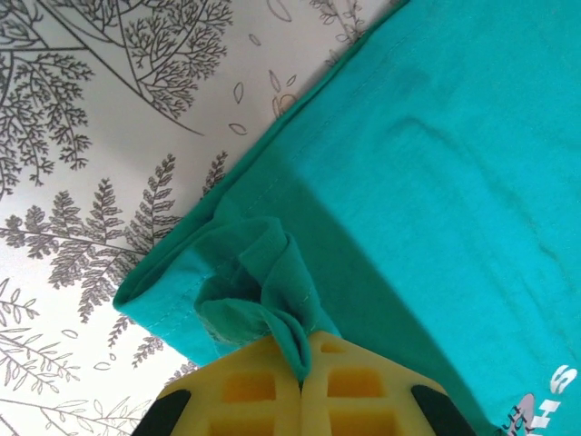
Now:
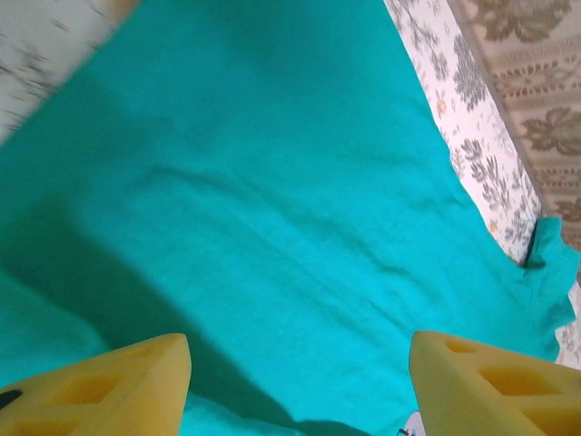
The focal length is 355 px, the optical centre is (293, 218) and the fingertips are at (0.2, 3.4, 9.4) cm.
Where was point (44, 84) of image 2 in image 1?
[355, 30]
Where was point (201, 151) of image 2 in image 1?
[441, 107]
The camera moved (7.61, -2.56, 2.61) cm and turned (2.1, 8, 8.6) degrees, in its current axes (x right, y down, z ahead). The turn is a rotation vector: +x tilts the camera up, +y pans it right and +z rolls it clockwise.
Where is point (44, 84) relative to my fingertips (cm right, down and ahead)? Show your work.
In image 1: (355, 30)
Lens distortion: small
Without the rotation = (355, 30) rotated by (-2.1, -8, -8.6) degrees = (277, 45)
Parallax in x = 277 - 44 = 233 px
Pixels from centre = 277 - 293 = -16 px
Depth = (focal length · move right - pixels from centre · move ahead) / parallax = (355 · 7.61 - (-16) · 2.61) / 233 = (2701.55 - (-41.76)) / 233 = 2743.31 / 233 = 11.8 cm
Right of the camera = (x - centre x) · depth / focal length = (44 - 293) · 11.8 / 355 = -8.3 cm
Down from the camera = (y - centre y) · depth / focal length = (84 - 218) · 11.8 / 355 = -4.5 cm
From the fingertips = (right, down, depth) - fingertips = (-8.3, -4.5, 11.8) - (0.2, 3.4, 9.4) = (-8.5, -7.9, 2.4) cm
If I closed now, would that point be between the fingertips? no
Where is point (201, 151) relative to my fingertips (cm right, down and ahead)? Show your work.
In image 1: (441, 107)
Lens distortion: small
Without the rotation = (441, 107) rotated by (-2.1, -8, -8.6) degrees = (369, 109)
Parallax in x = 369 - 201 = 168 px
Pixels from centre = 369 - 293 = 76 px
Depth = (focal length · move right - pixels from centre · move ahead) / parallax = (355 · 7.61 - 76 · 2.61) / 168 = (2701.55 - 198.36) / 168 = 2503.19 / 168 = 14.9 cm
Right of the camera = (x - centre x) · depth / focal length = (201 - 293) · 14.9 / 355 = -3.9 cm
Down from the camera = (y - centre y) · depth / focal length = (151 - 218) · 14.9 / 355 = -2.8 cm
From the fingertips = (right, down, depth) - fingertips = (-3.9, -2.8, 14.9) - (0.2, 3.4, 9.4) = (-4.1, -6.2, 5.5) cm
If I closed now, would that point be between the fingertips? no
